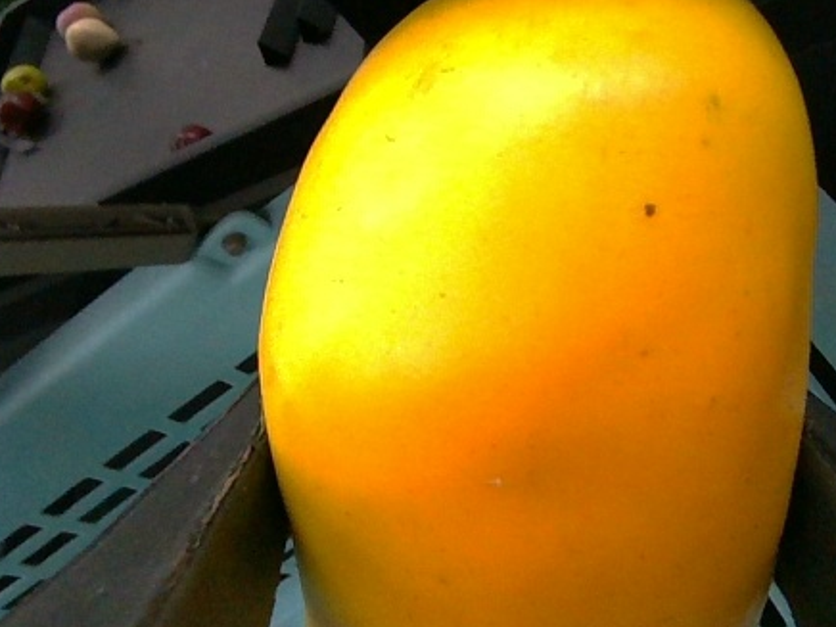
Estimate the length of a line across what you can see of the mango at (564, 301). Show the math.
Actual size ≈ 5.4 cm
Opposite edges: (263, 301), (810, 301)
Size in pixels = 810 − 263 = 547 px
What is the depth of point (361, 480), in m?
0.069
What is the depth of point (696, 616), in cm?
7.3
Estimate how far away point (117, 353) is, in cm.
23.3
